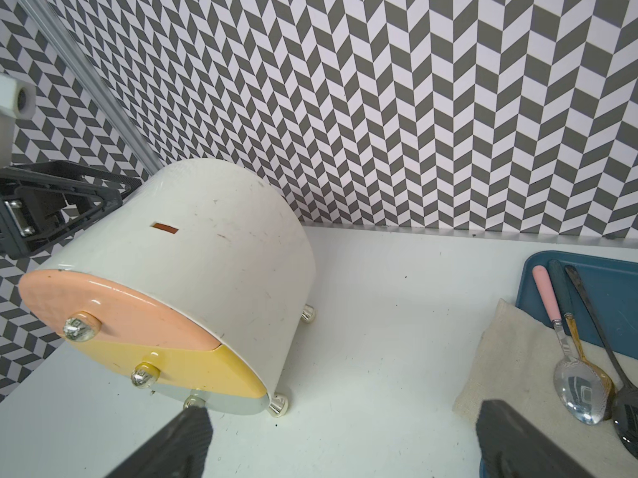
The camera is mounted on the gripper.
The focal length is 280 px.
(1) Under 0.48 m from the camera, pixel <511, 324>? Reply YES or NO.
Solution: YES.
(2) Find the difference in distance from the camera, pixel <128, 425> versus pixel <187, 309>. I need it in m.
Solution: Around 0.190 m.
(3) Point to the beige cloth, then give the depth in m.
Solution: <512, 358>, 0.285 m
